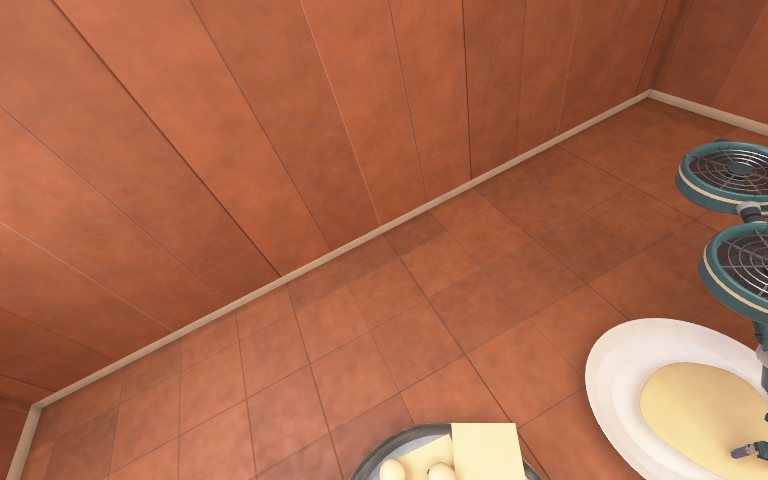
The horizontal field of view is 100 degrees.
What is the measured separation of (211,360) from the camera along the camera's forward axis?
1.77 meters

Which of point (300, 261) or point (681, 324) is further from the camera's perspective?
point (300, 261)

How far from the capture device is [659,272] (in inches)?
59.14

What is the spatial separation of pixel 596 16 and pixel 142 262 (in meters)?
2.65

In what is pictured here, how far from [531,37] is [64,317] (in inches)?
105.74

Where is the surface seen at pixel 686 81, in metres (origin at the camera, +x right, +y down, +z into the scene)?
(1.956, -1.025, 2.096)

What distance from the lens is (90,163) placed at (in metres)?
1.22

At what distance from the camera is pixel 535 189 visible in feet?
6.64

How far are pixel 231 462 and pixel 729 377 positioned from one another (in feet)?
6.37

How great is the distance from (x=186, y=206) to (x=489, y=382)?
1.54 m

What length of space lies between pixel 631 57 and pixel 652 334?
5.812 ft

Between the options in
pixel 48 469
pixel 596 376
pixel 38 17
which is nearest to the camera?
pixel 38 17

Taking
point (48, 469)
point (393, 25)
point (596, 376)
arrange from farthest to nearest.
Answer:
point (48, 469)
point (393, 25)
point (596, 376)

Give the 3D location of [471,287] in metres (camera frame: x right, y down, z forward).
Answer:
(0.454, 0.247, 1.683)

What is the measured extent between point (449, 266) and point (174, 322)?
5.216 ft

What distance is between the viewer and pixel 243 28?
45.51 inches

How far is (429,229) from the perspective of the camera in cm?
201.7

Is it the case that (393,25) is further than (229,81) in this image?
Yes

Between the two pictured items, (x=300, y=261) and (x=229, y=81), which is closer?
(x=229, y=81)

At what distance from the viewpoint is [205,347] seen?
1836 mm

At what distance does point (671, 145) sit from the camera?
199.4cm

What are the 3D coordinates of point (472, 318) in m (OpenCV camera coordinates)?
(0.429, 0.381, 1.572)

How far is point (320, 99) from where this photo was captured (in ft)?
4.65
